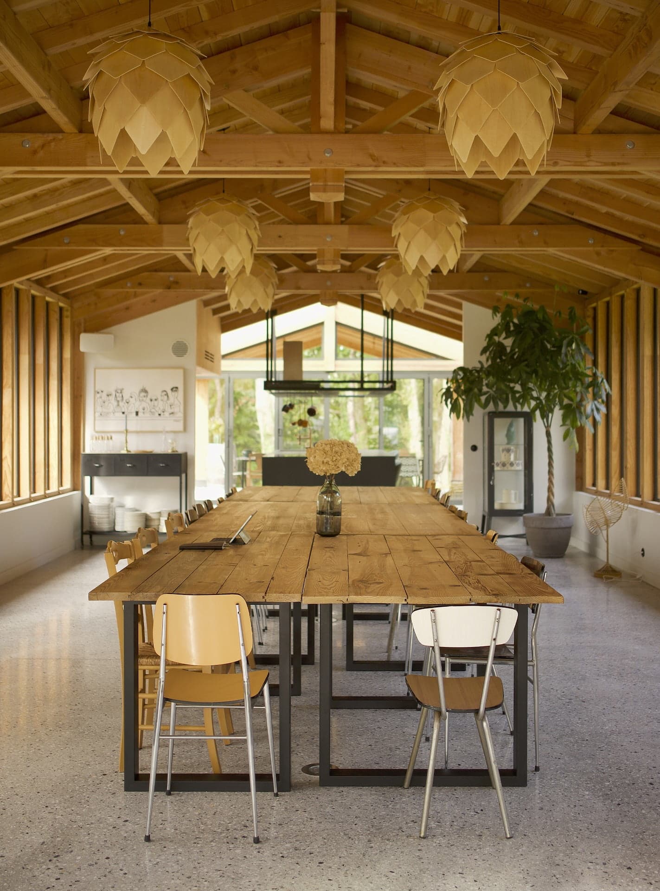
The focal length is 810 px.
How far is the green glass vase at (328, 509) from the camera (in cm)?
439.8
